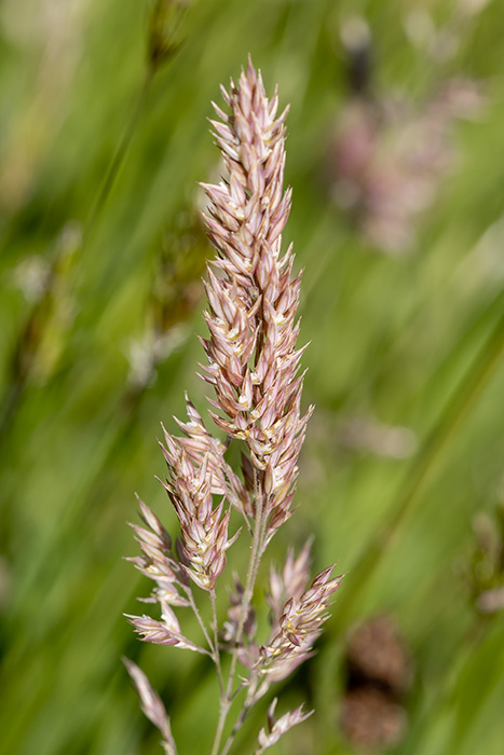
Q: What's the distance to the slender stem at [216, 644] from the camera position (mm)? A rough figure will do. Just the number.
A: 141
Q: Distance from camera: which is greater, the point at [222, 484] or the point at [39, 360]?
A: point at [39, 360]
Q: Tell me if the point at [275, 325] is nearer to the camera than 70 millimetres. Return a boolean.
A: false
